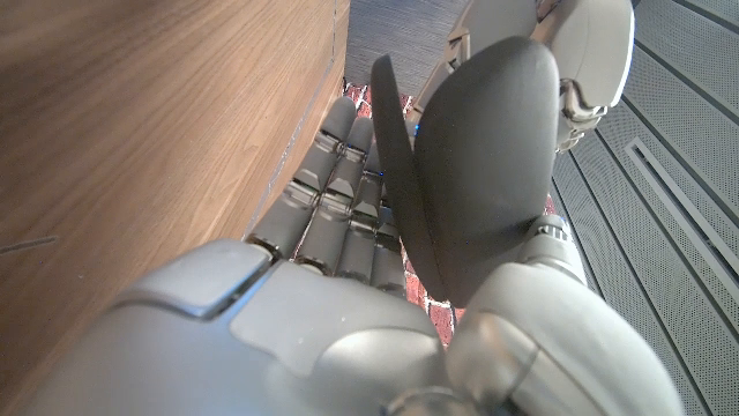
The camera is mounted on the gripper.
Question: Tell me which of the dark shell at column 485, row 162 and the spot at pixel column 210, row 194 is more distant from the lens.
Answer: the spot at pixel column 210, row 194

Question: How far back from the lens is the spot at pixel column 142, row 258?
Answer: 18.1 cm

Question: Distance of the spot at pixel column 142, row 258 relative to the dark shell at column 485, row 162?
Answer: 22.6 cm

